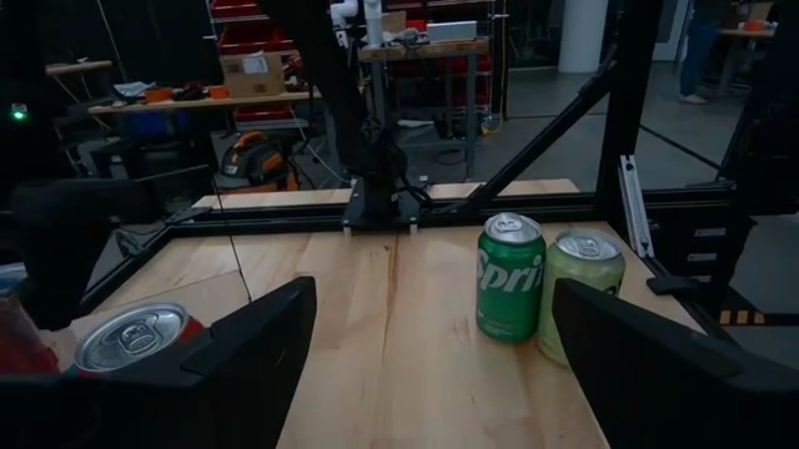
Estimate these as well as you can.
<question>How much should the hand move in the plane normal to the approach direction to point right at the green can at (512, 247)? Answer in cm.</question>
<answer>8.9 centimetres to the right / 8.6 centimetres down</answer>
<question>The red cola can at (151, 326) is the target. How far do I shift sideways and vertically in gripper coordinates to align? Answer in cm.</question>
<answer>14.9 centimetres to the left / 7.2 centimetres down</answer>
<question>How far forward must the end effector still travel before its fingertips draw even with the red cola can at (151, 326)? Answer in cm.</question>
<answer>~9.3 centimetres</answer>
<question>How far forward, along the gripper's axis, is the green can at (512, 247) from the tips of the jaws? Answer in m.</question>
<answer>~0.241 metres</answer>
